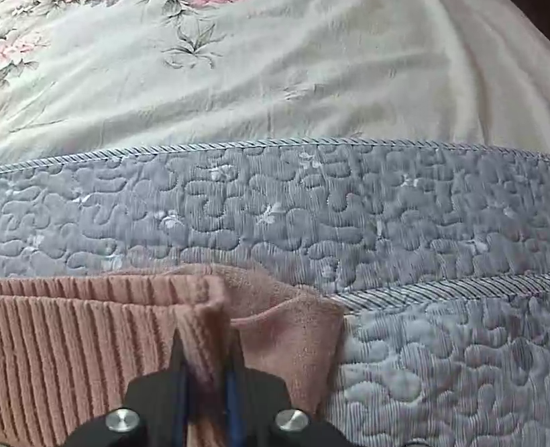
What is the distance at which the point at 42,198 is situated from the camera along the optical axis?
1.197 feet

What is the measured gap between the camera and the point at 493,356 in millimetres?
263

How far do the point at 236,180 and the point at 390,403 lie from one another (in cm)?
22.2

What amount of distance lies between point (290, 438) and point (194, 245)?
0.26 metres

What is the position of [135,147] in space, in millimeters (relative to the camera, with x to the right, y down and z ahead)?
(-137, -77, 389)

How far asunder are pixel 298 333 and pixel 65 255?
0.22 m

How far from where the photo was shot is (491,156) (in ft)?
1.26

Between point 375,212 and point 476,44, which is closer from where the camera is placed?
point 375,212

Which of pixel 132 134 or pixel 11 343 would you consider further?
pixel 132 134

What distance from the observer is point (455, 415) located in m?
0.24

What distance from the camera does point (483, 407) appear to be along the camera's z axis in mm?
241

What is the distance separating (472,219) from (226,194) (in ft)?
0.72

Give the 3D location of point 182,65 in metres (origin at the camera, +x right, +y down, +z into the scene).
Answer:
(-0.107, -0.194, 0.468)

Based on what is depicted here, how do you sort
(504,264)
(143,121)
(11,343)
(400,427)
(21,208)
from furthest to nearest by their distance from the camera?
(143,121) > (21,208) > (504,264) > (400,427) > (11,343)

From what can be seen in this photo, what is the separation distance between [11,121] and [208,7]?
0.32 m

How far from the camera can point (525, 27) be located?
57.1 cm

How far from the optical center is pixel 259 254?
31.9cm

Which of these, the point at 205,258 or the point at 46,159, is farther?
the point at 46,159

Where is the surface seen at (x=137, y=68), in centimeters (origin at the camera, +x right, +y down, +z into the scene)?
(-16.5, -19.6, 46.7)

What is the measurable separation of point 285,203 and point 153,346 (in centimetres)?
22.3

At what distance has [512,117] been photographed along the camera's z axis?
428 mm

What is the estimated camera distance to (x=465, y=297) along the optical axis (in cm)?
28.8

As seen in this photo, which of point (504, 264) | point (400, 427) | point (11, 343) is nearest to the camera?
point (11, 343)
